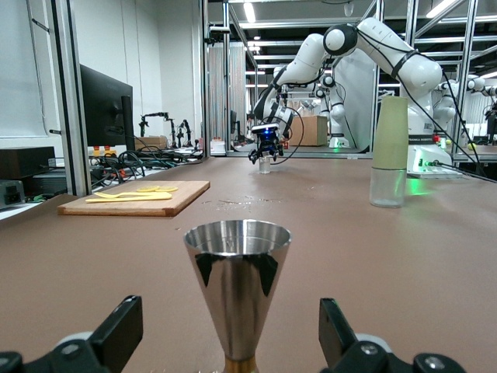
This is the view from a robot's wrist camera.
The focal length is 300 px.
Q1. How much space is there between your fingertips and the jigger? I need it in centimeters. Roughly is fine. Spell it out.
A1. Six centimetres

